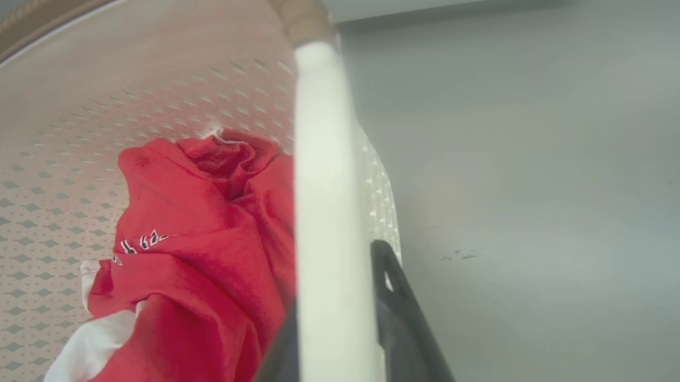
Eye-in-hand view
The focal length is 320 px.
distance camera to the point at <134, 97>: 19.2 cm
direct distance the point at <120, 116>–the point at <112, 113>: 0.5 cm
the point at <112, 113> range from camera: 19.9 cm
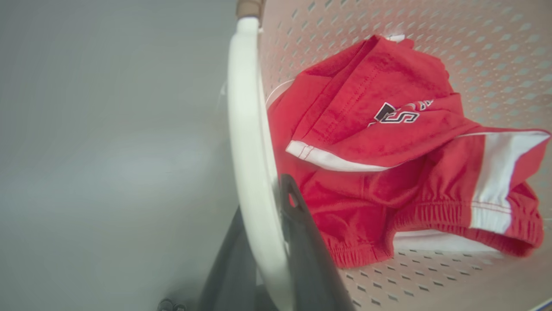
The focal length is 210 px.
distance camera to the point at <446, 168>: 16.0 cm
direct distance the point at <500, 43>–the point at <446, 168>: 15.7 cm
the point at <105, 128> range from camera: 31.0 cm
